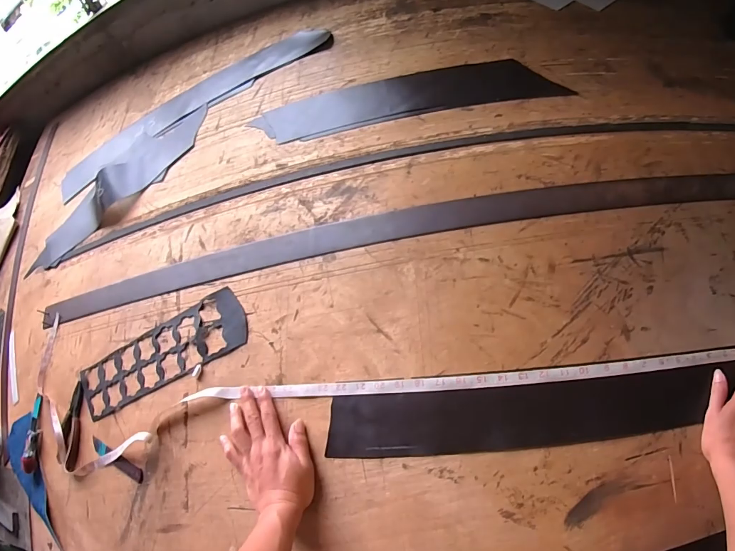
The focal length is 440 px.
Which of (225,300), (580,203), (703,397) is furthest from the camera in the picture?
(225,300)

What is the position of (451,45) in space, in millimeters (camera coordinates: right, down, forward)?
(134, -431, 725)

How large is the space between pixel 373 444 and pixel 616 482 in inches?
11.96

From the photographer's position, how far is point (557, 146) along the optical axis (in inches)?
23.63

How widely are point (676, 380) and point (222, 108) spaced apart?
2.974ft

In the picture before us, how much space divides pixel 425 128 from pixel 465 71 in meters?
0.150

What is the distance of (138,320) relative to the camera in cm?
66.8

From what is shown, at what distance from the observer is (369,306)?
0.577 m

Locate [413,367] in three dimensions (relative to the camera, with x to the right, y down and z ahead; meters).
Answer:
(0.056, 0.113, 0.532)

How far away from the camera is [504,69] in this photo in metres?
0.681

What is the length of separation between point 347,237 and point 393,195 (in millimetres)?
91

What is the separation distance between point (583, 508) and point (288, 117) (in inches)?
29.96

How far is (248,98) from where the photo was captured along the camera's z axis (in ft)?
2.619

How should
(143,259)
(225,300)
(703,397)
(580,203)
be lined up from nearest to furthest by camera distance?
(703,397)
(580,203)
(225,300)
(143,259)

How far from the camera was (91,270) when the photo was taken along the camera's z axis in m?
0.760

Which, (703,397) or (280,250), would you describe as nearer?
(703,397)

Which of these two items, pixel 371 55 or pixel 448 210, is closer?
pixel 448 210

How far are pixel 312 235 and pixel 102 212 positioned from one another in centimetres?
49.1

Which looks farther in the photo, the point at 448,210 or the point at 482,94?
the point at 482,94

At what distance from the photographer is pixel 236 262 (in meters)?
0.655

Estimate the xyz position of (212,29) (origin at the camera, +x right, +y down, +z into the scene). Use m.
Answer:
(-0.423, -0.632, 0.948)

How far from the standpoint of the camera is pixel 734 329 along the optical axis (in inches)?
16.88

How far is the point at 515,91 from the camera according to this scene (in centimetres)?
65.5
